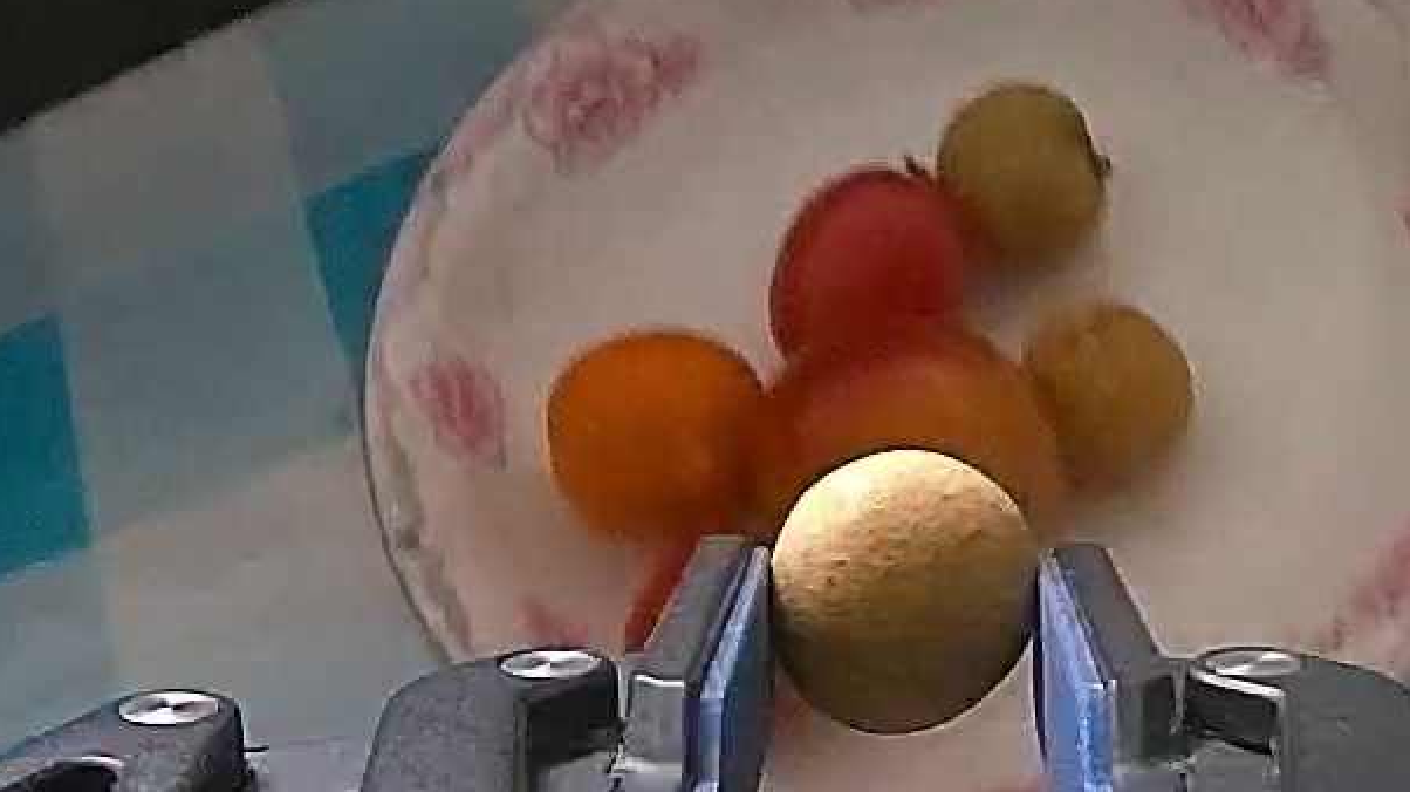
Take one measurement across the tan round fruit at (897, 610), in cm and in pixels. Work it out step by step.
True size ~ 2.5 cm
Edges: (881, 733), (919, 450)
Size in the image = sqrt((919 - 881)**2 + (733 - 450)**2) = 286 px
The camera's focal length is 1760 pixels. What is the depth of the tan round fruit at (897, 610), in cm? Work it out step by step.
Distance from the camera = focal length * true size / size in the image = 1760 * 2.5 / 286 = 15.4 cm
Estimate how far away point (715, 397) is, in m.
0.253
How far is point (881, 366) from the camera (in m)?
0.241
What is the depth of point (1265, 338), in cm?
27.8
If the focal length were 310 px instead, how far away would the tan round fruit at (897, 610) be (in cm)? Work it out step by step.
Distance from the camera = focal length * true size / size in the image = 310 * 2.5 / 286 = 2.7 cm
